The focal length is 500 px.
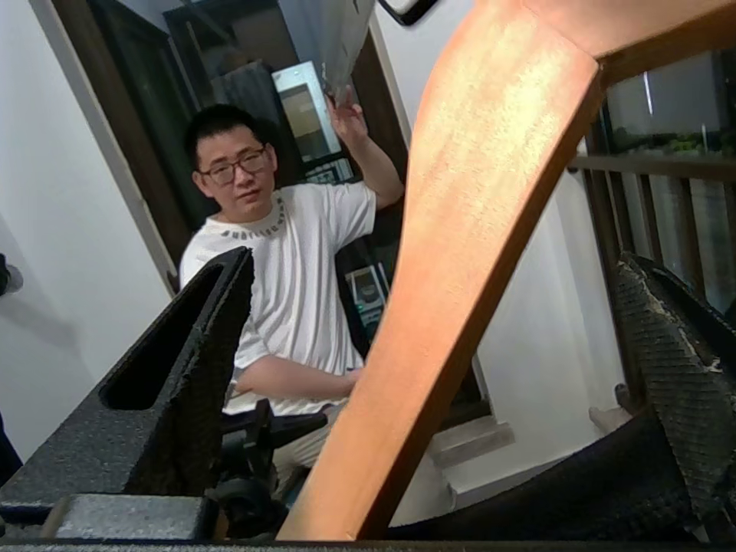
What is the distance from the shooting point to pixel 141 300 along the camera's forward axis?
1.424 meters

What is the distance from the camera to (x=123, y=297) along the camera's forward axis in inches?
55.79

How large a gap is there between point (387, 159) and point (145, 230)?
69.8 centimetres

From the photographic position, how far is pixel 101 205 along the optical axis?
4.422 ft

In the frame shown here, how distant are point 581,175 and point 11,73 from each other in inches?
58.42

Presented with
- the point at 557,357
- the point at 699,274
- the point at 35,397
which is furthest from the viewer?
the point at 557,357

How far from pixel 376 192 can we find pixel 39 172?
34.02 inches

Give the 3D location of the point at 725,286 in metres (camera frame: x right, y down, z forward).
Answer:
(0.678, 0.020, 0.897)

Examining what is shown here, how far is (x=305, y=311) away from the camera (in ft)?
3.897

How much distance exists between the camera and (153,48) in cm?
143.9

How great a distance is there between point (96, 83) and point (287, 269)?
74.1cm

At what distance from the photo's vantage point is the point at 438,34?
4.184ft

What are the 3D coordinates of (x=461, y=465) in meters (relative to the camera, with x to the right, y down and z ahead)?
(0.330, 0.674, 1.734)

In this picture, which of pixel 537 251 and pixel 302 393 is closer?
pixel 302 393

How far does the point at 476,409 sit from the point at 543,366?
0.276m

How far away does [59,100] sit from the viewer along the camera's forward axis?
1.272 metres

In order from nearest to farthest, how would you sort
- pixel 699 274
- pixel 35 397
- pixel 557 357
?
1. pixel 699 274
2. pixel 35 397
3. pixel 557 357

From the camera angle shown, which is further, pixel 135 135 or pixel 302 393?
pixel 135 135

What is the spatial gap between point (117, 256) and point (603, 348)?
1.467m

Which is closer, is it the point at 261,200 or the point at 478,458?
the point at 261,200

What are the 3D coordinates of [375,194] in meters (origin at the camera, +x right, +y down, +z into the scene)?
(0.019, -0.220, 1.338)

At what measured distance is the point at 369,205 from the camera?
1.335m

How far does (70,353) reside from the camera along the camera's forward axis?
1397 millimetres
